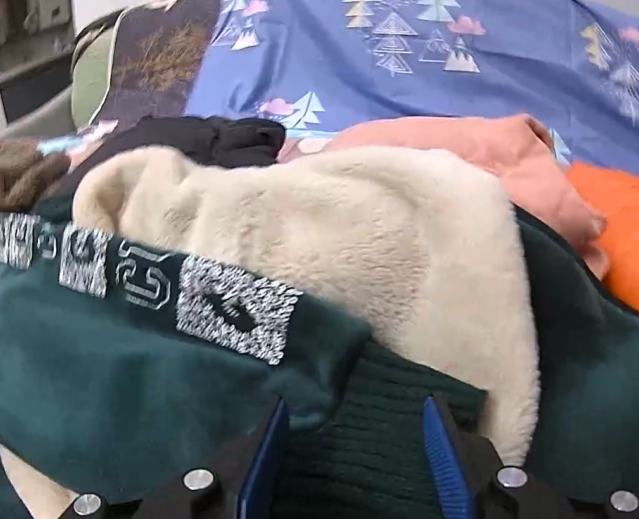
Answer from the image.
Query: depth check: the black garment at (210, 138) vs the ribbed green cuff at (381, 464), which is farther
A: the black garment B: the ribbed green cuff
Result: A
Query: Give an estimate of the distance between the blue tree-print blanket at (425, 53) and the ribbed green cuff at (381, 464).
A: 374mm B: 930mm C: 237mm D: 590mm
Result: B
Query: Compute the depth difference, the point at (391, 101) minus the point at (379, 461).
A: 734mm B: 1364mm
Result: A
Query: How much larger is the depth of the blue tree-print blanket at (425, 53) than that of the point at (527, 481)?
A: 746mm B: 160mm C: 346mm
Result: A
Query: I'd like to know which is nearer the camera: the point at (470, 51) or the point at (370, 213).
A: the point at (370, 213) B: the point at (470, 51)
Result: A
